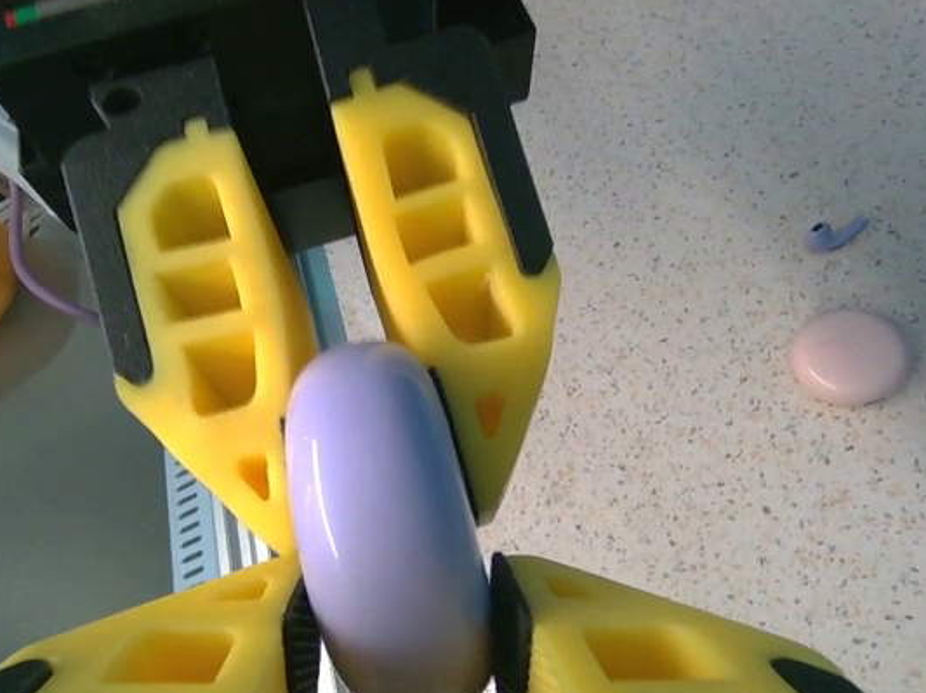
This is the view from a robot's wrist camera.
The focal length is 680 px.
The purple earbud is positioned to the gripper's right.
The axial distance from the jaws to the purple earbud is 27.9 cm.
